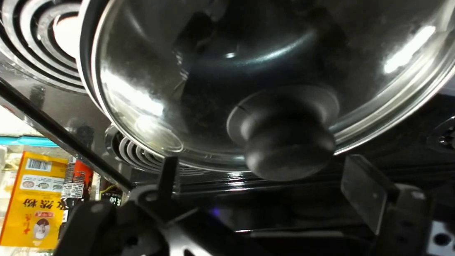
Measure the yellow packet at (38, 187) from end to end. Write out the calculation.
True size ≈ 16.4 cm
Edges: (26, 246), (45, 156)
Apparent size = √((45 - 26)² + (246 - 156)²) = 92 px
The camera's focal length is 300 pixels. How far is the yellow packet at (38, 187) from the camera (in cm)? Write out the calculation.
Distance = focal length · true size / apparent size = 300 · 16.4 / 92 = 53.5 cm
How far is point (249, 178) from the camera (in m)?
0.564
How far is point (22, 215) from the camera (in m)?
0.534
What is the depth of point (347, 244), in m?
0.093
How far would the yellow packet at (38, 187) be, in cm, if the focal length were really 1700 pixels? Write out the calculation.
Distance = focal length · true size / apparent size = 1700 · 16.4 / 92 = 303.0 cm
